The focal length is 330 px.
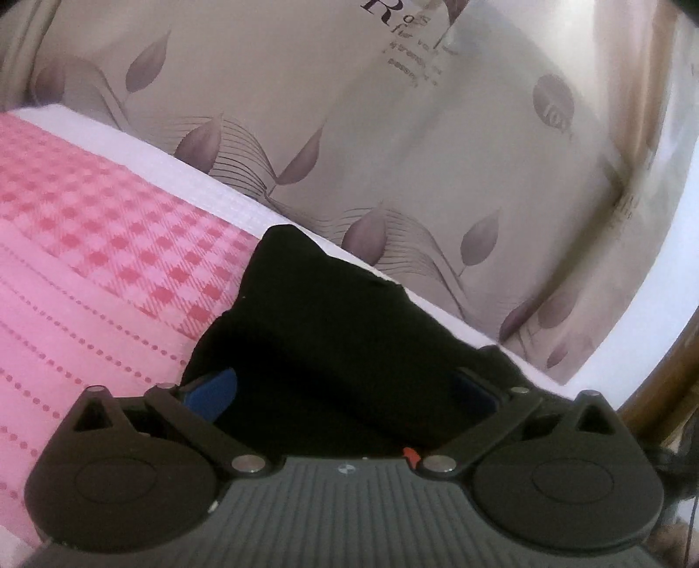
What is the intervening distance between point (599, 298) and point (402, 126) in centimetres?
43.2

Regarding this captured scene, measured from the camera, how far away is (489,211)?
387 mm

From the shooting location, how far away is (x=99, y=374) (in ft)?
0.351

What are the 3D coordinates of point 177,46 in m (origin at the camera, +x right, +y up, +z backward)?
(-0.205, 0.297, -0.270)

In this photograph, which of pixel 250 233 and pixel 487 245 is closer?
pixel 250 233

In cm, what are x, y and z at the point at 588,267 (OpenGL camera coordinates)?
(36.3, 3.7, -39.3)

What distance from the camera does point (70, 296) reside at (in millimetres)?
122

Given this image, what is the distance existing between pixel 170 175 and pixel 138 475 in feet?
1.060

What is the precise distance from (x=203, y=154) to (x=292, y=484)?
389mm

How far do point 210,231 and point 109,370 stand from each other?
167 mm

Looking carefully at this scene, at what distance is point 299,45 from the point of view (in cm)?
28.5

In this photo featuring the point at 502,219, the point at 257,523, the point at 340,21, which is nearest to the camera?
the point at 257,523

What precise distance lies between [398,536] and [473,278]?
0.431 meters

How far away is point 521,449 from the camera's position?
0.198ft

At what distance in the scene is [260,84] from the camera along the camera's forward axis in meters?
0.307

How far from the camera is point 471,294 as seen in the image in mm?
448

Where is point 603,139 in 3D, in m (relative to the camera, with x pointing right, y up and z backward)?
(0.375, 0.222, -0.326)

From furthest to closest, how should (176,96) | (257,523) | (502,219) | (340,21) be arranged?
1. (502,219)
2. (176,96)
3. (340,21)
4. (257,523)

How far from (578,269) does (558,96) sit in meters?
0.254

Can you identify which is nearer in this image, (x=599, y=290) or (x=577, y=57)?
(x=577, y=57)

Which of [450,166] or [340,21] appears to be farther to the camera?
[450,166]

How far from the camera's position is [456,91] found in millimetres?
311

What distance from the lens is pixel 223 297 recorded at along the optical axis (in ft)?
0.657
